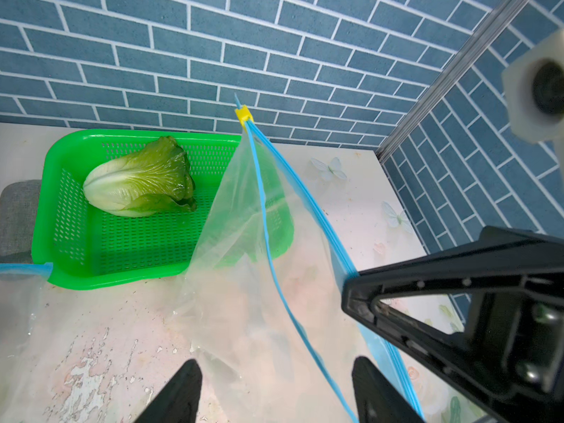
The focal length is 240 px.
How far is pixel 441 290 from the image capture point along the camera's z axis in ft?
0.340

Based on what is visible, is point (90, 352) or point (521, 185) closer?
point (90, 352)

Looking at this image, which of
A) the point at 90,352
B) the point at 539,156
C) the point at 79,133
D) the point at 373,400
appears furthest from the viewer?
the point at 539,156

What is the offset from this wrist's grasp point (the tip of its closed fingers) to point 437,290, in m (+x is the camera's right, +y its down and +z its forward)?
(0.071, -0.023, 0.012)

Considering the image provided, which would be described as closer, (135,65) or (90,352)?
(90,352)

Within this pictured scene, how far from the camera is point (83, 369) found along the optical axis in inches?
12.54

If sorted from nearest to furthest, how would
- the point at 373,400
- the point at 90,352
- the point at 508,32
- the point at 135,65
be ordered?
the point at 373,400 → the point at 90,352 → the point at 135,65 → the point at 508,32

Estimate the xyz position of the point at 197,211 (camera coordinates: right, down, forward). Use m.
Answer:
(-0.179, 0.003, 0.495)

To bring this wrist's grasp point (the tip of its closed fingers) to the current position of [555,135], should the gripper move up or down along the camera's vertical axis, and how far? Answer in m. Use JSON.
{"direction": "up", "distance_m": 0.081}

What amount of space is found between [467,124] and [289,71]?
1.505ft

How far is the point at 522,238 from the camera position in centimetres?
10.1

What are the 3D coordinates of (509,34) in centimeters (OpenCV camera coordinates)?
(48.2, -34.9, 54.2)

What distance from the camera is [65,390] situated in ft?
0.992

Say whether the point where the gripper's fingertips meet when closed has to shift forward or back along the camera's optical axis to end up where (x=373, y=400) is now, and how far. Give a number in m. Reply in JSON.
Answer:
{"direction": "back", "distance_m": 0.021}

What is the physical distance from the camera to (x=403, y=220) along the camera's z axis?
718mm

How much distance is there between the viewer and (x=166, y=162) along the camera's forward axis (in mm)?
403

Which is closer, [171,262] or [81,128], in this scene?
[171,262]

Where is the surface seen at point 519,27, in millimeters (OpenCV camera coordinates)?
(489, -353, 529)

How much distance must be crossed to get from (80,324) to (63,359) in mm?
45

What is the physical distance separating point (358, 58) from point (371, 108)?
0.164 meters

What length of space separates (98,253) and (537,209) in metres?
0.843

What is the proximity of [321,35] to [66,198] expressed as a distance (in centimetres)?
53.5

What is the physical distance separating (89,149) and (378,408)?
1.682 ft

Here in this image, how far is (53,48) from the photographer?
1.338 feet

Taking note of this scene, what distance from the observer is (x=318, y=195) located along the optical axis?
651mm

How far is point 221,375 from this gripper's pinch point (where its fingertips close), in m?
0.352

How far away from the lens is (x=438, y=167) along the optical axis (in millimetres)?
682
